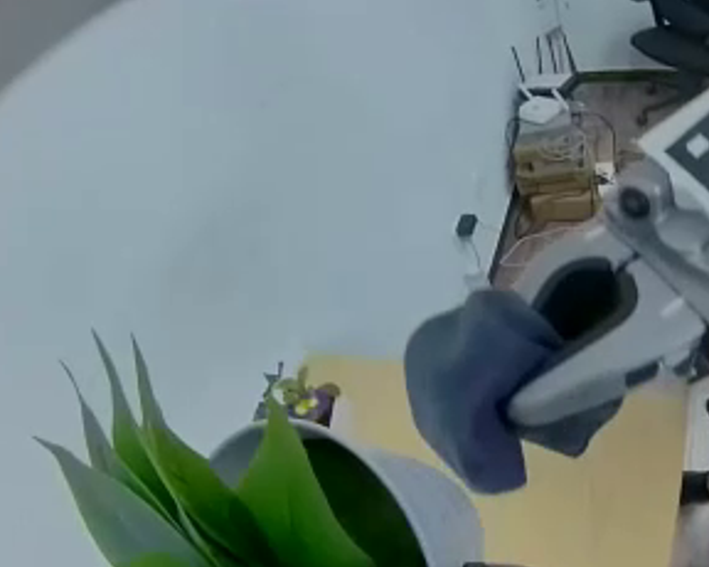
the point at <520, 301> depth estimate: 18.0cm
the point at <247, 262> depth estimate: 60.5cm
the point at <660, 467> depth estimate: 29.8cm
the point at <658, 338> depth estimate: 12.6cm
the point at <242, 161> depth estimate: 60.1cm
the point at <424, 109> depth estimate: 103.3cm
